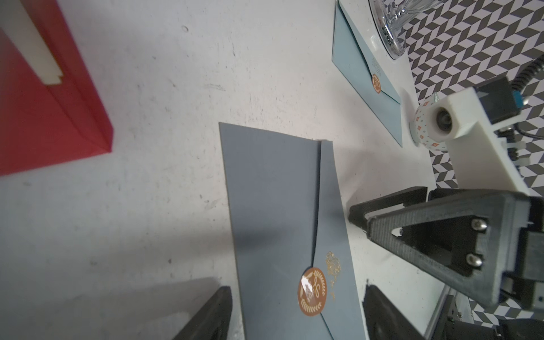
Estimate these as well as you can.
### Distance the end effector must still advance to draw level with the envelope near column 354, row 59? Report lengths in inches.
10

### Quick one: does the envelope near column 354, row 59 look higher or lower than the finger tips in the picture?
higher

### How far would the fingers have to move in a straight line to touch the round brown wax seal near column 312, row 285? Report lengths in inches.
2

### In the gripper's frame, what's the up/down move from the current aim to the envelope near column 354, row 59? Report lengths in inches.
4 up

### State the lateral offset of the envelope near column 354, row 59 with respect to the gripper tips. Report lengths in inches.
4 right

